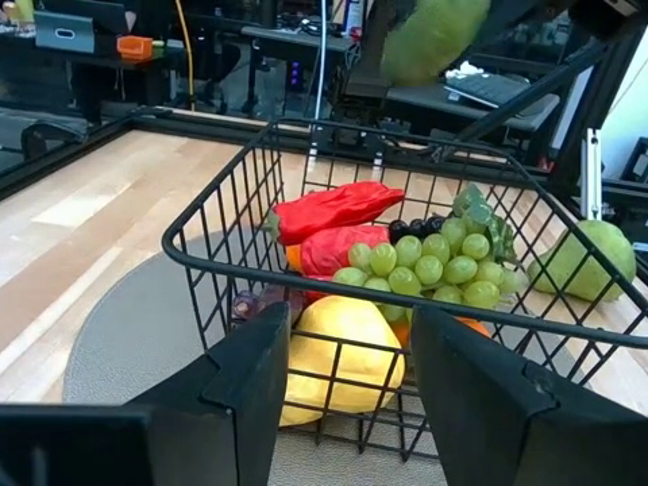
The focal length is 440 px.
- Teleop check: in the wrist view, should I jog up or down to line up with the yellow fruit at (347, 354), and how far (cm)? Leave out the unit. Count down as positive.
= 8.5
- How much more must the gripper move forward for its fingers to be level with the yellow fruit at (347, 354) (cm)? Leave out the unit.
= 11.4
